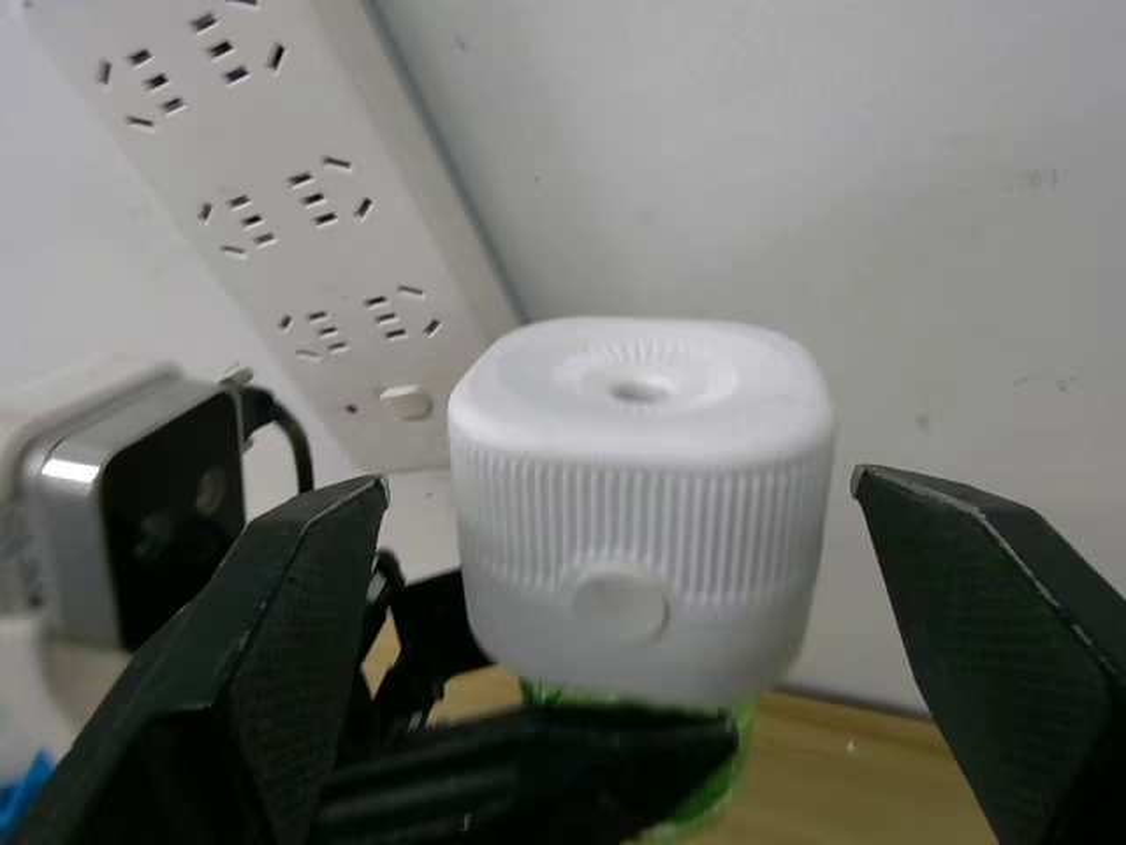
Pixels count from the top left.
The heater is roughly 5.3 cm across.
